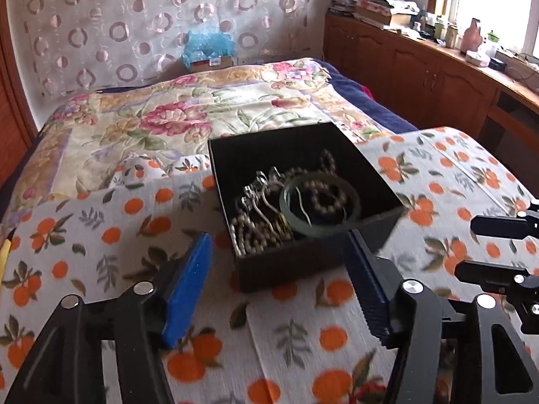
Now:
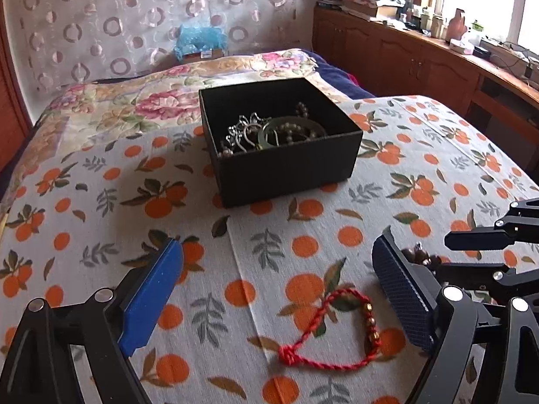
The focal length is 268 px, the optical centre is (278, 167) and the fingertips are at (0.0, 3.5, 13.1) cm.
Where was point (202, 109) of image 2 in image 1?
[211, 163]
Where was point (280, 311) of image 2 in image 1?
out of view
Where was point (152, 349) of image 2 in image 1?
out of view
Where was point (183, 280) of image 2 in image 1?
[201, 377]
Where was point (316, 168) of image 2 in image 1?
[349, 250]
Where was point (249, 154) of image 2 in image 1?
[275, 251]
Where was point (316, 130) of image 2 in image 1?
[346, 190]
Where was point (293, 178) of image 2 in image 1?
[322, 262]
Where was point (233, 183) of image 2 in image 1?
[253, 269]
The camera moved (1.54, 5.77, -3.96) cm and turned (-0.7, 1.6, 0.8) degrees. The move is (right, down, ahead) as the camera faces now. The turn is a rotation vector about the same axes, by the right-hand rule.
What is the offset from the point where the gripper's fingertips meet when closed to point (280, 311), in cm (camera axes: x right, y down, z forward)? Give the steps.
Match in image 1: out of view, so can't triangulate
Depth by eye: about 16.0 cm
Right of the camera: about 0.1 cm
Down from the camera: about 9.5 cm
Offset = (right, down, depth) - fingertips = (0.1, 9.5, 16.0) - (0.0, 3.5, 13.1) = (0.1, 6.0, 2.9) cm
Between the fingers? no
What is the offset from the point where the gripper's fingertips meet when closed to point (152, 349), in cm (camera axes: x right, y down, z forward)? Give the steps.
Match in image 1: out of view, so can't triangulate
Depth by eye: about 12.9 cm
Right of the camera: about -8.1 cm
Down from the camera: about 11.7 cm
Offset = (right, down, depth) - fingertips = (-8.1, 11.7, 12.9) - (0.0, 3.5, 13.1) = (-8.1, 8.2, -0.2) cm
Between the fingers? no
